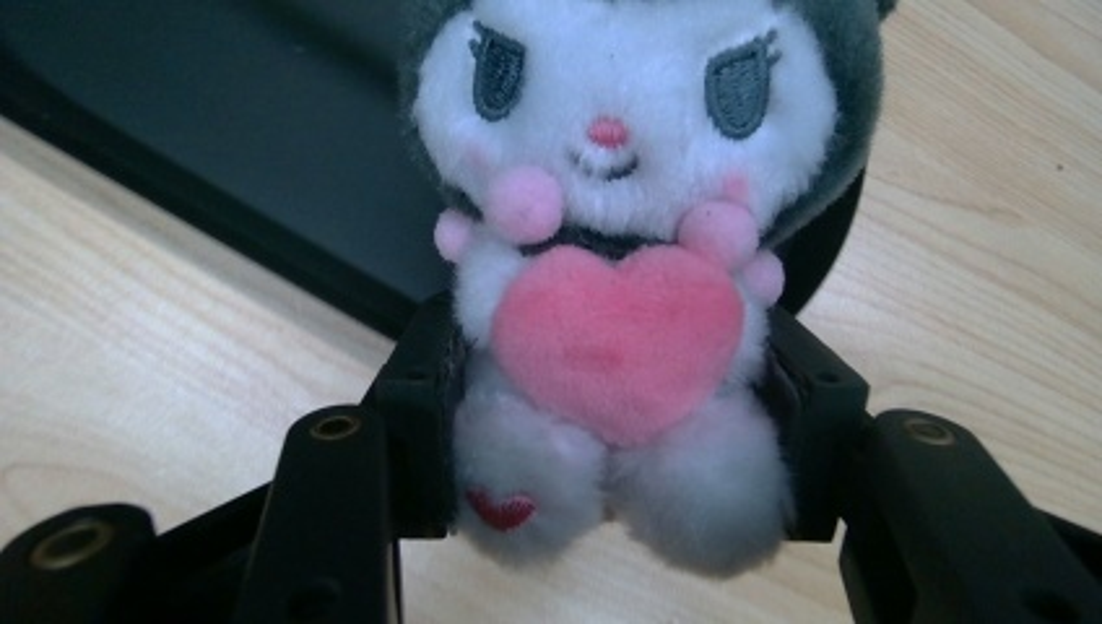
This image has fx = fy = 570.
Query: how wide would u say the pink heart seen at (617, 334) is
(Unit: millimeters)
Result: 25 mm
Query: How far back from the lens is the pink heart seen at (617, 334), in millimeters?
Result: 60 mm
